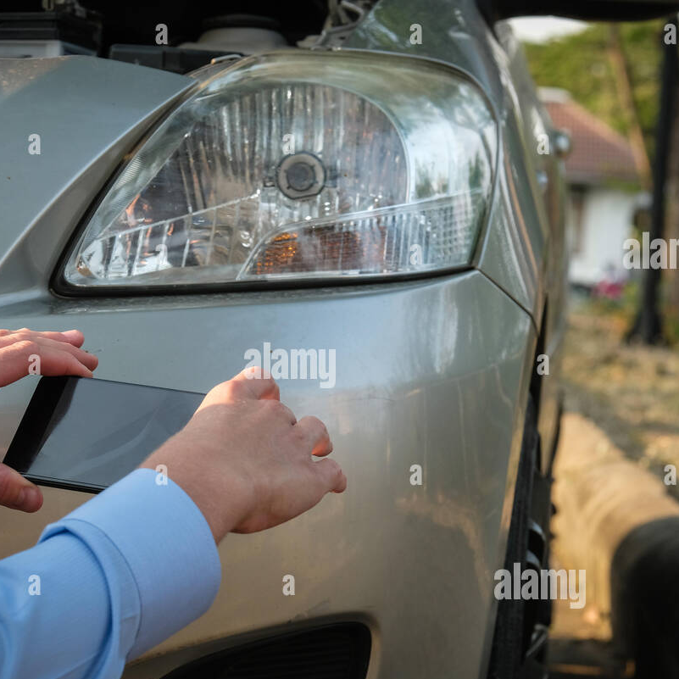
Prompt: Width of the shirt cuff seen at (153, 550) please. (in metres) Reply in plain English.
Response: Width-wise, the shirt cuff seen at (153, 550) comes in at 0.11 m.

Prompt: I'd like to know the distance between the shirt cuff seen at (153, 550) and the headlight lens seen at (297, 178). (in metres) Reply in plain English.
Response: Straight-line distance, the shirt cuff seen at (153, 550) to the headlight lens seen at (297, 178): 0.53 m.

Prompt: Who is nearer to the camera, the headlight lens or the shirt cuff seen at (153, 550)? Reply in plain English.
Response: The nearer to the camera, of the headlight lens and the shirt cuff seen at (153, 550), is the shirt cuff.

